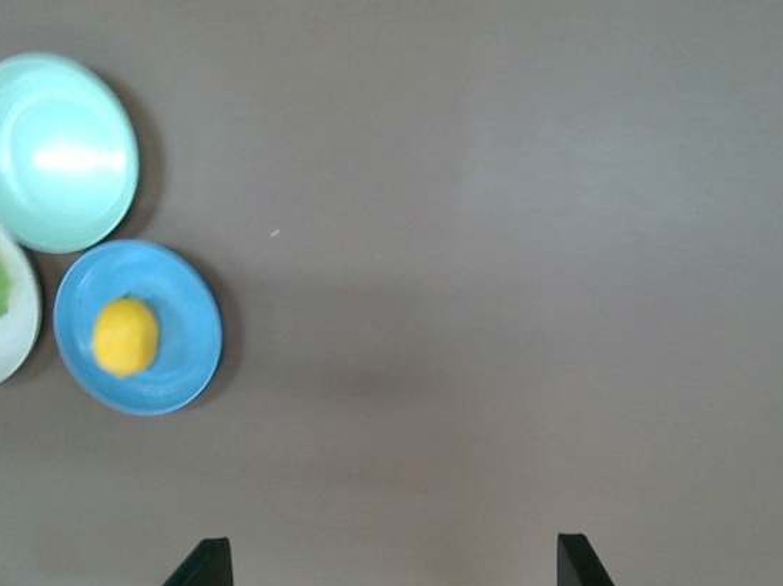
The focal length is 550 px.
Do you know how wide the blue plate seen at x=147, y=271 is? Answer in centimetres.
19.7
